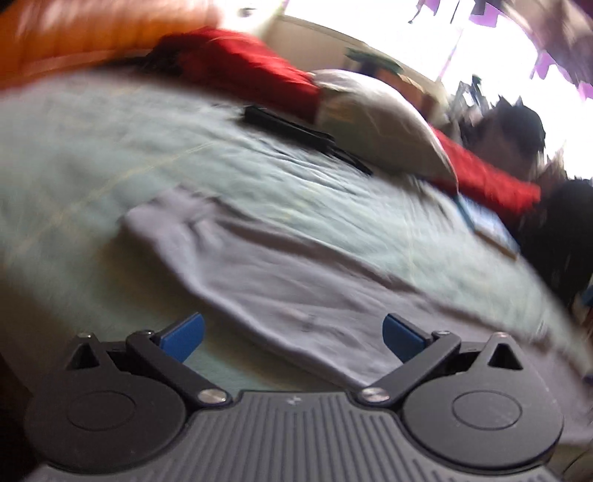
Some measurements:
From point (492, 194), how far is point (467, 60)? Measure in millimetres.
Around 1970 mm, point to point.

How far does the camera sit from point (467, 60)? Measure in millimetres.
Maybe 1705 mm.

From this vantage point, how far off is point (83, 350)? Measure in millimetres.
It's about 70 mm away.

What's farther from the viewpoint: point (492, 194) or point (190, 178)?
Point (492, 194) lies farther out.

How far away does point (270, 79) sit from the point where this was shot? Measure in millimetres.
719 mm from the camera.

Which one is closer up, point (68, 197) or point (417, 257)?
Point (68, 197) is the nearer one.

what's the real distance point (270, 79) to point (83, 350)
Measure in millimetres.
Estimated: 848 mm.

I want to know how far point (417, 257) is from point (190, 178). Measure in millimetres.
310 mm or so.

